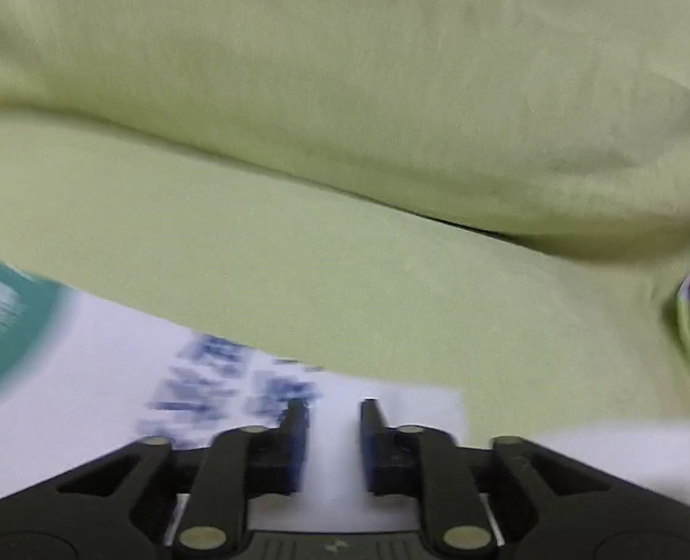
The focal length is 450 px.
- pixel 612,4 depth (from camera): 32.0 centimeters.
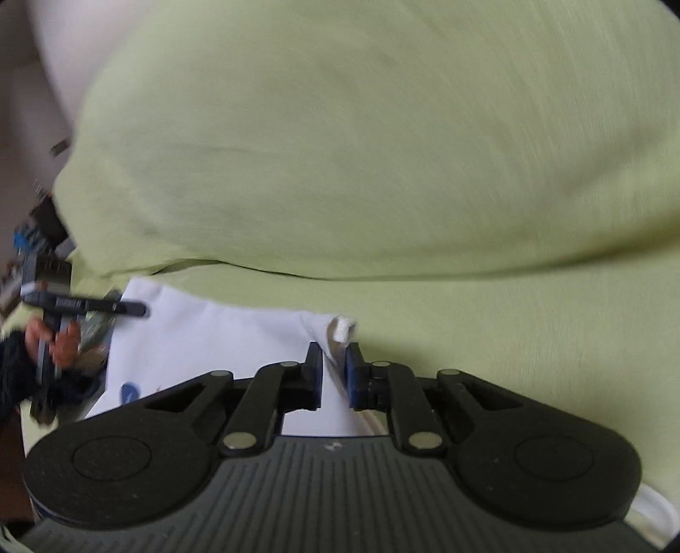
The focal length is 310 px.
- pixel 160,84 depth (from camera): 32.3 centimeters.
